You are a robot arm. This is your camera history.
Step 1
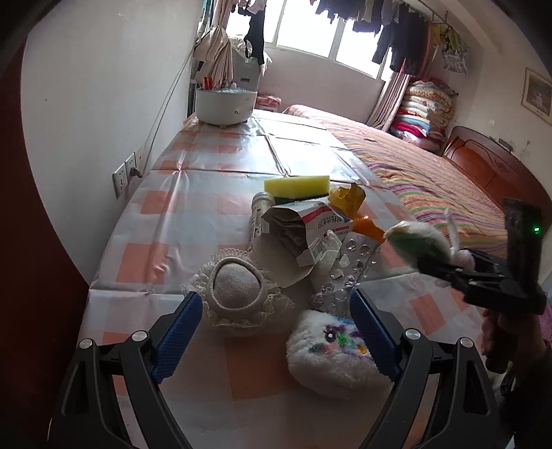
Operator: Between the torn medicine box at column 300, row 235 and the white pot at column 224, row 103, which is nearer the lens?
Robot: torn medicine box
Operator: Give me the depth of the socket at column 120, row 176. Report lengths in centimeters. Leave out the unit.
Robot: 53
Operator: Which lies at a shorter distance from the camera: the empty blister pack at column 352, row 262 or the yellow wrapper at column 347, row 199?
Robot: empty blister pack
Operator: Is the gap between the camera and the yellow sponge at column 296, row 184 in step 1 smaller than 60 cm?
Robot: yes
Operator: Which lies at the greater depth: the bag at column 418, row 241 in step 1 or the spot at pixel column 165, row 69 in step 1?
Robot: spot at pixel column 165, row 69 in step 1
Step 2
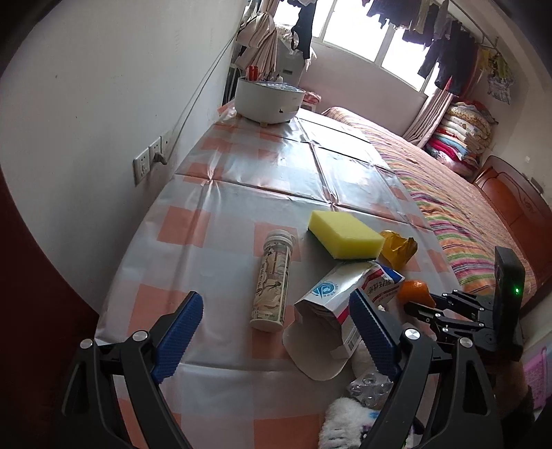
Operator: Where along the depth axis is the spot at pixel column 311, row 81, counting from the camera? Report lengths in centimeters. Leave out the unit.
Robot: 199
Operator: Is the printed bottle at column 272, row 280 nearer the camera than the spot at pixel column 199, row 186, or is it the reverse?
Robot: printed bottle at column 272, row 280
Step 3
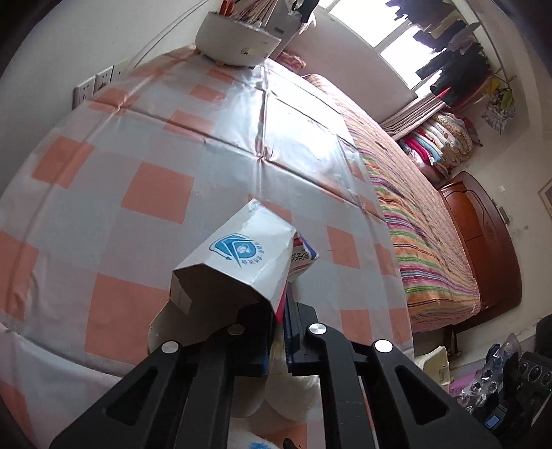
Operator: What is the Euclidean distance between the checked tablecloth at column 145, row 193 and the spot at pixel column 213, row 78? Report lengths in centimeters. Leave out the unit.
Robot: 31
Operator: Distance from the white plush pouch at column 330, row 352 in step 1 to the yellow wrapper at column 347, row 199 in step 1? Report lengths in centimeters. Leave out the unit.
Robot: 25
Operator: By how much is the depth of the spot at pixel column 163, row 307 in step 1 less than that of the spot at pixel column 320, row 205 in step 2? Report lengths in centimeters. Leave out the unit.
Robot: 17
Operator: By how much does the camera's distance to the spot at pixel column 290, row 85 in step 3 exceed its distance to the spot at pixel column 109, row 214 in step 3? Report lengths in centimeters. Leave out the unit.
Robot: 41
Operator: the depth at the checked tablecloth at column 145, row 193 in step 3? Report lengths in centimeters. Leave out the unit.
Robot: 15
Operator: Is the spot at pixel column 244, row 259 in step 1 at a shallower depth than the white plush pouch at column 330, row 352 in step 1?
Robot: no
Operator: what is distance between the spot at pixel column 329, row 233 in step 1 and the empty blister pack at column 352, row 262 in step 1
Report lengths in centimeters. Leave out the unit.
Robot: 5
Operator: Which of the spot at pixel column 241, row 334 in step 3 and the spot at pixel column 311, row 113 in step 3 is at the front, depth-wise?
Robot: spot at pixel column 241, row 334 in step 3
